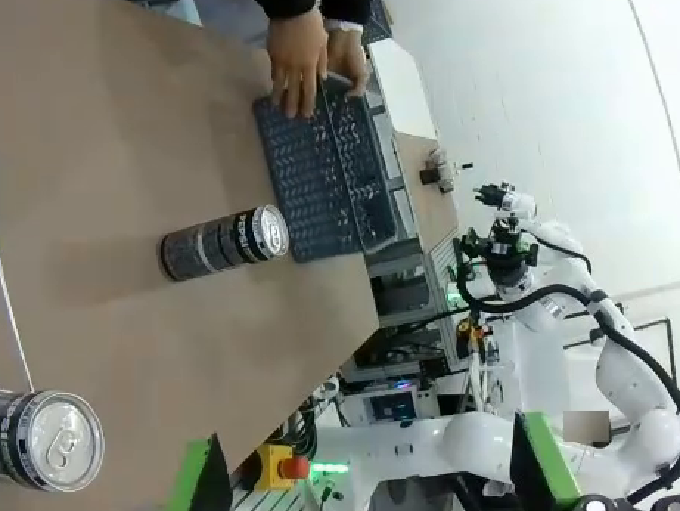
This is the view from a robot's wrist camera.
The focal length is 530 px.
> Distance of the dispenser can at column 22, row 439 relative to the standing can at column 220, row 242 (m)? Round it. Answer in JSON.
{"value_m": 0.34}
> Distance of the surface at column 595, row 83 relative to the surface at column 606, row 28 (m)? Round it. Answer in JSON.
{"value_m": 0.51}
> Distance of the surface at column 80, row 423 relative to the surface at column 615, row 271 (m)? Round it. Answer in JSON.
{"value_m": 4.45}
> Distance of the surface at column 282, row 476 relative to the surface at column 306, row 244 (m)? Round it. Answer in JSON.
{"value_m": 0.39}
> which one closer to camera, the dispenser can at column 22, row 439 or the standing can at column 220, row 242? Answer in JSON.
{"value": "dispenser can"}
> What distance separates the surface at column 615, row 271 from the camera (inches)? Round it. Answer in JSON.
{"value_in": 158}
